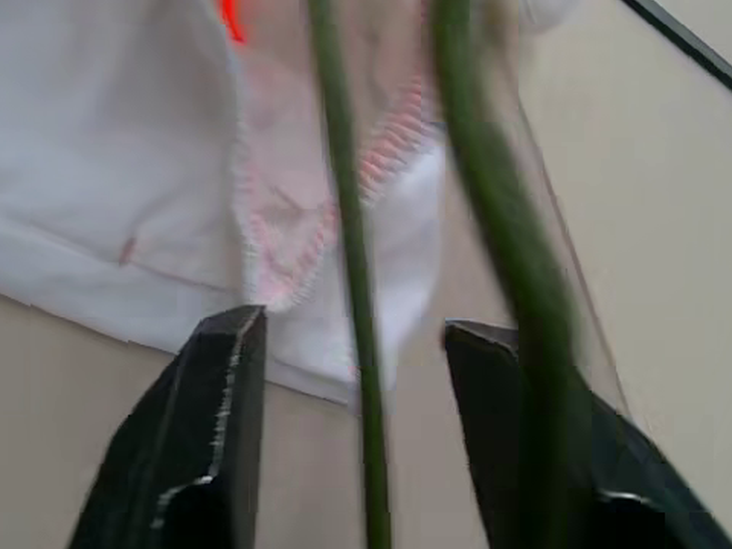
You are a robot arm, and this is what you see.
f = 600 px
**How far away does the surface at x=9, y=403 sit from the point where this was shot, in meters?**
0.156 meters

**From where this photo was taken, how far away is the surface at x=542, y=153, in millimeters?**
325 millimeters

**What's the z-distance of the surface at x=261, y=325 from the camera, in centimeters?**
10.6 centimeters

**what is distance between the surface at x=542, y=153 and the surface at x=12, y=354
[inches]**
10.5 inches

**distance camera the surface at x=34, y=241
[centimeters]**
17.4 centimeters

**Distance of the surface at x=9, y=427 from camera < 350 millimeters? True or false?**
true

